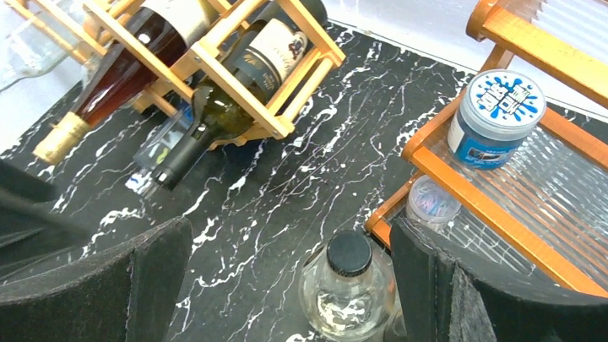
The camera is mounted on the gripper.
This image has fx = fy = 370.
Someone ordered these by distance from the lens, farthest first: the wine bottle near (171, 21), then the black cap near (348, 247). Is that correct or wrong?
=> Correct.
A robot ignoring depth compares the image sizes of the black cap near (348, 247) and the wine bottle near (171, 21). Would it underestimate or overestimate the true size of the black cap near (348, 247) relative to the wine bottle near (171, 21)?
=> Overestimate.
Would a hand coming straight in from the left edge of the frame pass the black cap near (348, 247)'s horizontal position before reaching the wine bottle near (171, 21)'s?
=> No.
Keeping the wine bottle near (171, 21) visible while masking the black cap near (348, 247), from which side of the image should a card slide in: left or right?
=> Right.
